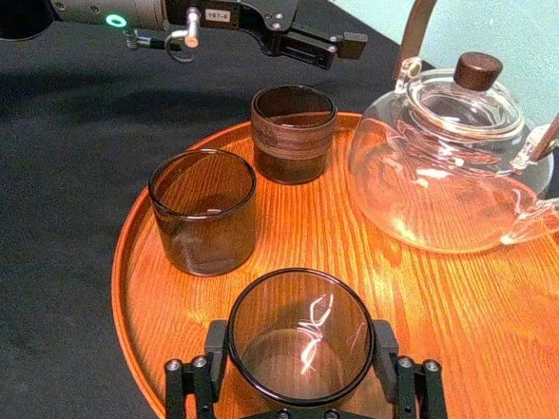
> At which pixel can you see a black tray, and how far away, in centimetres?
The camera can't see the black tray from here.
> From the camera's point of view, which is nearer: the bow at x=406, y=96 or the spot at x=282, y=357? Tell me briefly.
The camera can't see the bow from here.
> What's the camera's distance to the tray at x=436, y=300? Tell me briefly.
Looks like 24.6 cm.
